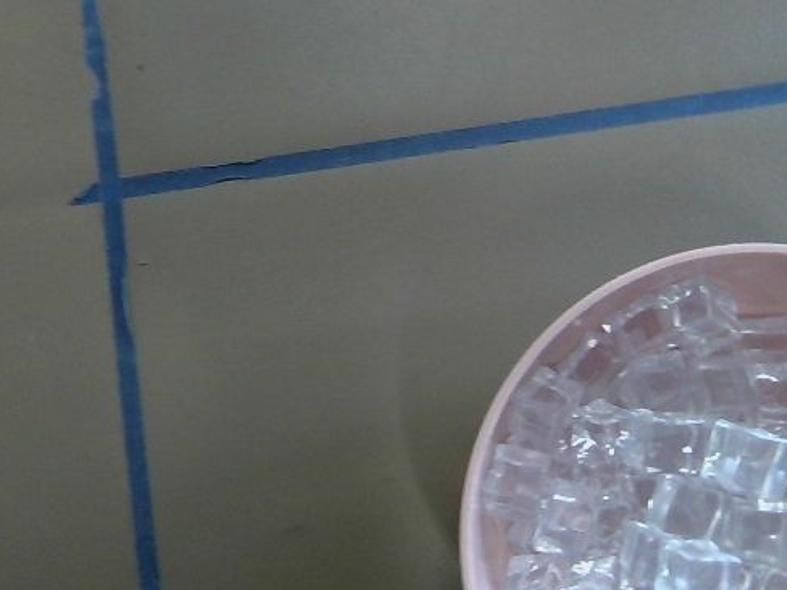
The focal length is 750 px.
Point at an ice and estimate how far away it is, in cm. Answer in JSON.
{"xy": [698, 581], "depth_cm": 28.6}
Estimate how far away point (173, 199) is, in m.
0.361
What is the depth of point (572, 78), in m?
0.362
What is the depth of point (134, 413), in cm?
35.6
